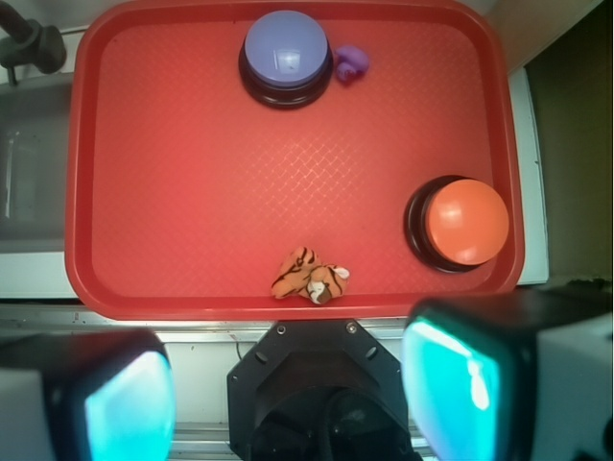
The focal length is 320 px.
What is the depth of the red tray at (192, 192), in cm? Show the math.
Real size ~ 41.1 cm
Edges: (69, 160), (516, 160)
Size in the image = 516 - 69 = 447 px
Depth = focal length * real size / size in the image = 320 * 41.1 / 447 = 29.4 cm
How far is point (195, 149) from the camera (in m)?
0.29
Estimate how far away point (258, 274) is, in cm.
28.5
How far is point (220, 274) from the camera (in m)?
0.28
